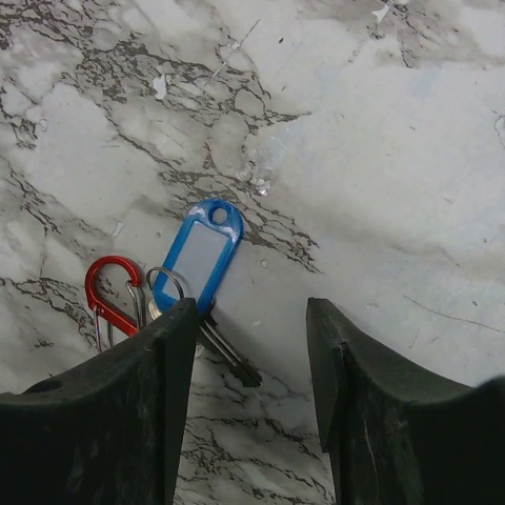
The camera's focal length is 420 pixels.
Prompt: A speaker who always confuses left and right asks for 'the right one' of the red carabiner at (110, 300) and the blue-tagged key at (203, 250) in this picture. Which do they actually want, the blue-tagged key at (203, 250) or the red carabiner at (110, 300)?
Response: The red carabiner

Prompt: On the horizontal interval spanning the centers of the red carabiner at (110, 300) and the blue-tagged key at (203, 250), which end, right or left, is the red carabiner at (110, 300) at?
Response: Left

